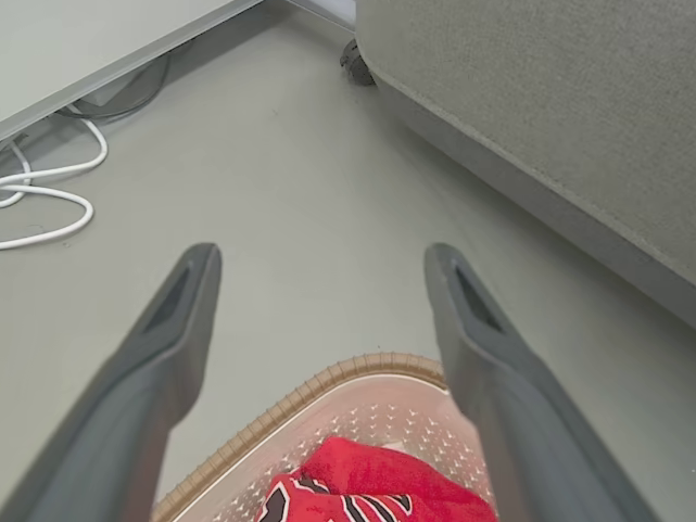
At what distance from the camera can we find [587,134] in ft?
1.21

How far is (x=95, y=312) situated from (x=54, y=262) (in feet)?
0.27

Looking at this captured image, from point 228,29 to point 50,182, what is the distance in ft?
1.13

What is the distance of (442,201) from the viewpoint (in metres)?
0.58

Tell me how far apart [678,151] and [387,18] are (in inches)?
10.39

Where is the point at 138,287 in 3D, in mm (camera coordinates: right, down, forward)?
(-209, 26, 529)

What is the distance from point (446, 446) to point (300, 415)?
4.19 inches

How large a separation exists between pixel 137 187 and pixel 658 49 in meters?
0.52

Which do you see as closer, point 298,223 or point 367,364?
point 367,364

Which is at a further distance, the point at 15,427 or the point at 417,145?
the point at 417,145

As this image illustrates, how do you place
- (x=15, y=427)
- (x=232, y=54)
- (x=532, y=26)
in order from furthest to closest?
(x=232, y=54) → (x=15, y=427) → (x=532, y=26)

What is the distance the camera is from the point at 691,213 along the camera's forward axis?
0.34 metres

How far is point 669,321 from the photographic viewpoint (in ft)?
1.62

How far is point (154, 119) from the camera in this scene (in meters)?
0.66

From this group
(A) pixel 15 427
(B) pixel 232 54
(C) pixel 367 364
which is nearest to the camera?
(C) pixel 367 364

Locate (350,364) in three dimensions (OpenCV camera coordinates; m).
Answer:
(0.002, 0.059, 0.311)

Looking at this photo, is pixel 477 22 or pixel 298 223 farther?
pixel 298 223

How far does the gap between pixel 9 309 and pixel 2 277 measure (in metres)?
0.04

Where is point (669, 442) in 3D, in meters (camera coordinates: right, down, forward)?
(0.259, 0.146, 0.437)

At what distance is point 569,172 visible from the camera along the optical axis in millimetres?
404

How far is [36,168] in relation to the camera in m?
0.62

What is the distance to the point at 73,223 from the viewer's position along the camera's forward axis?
1.885ft

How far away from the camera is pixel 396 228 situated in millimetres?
562
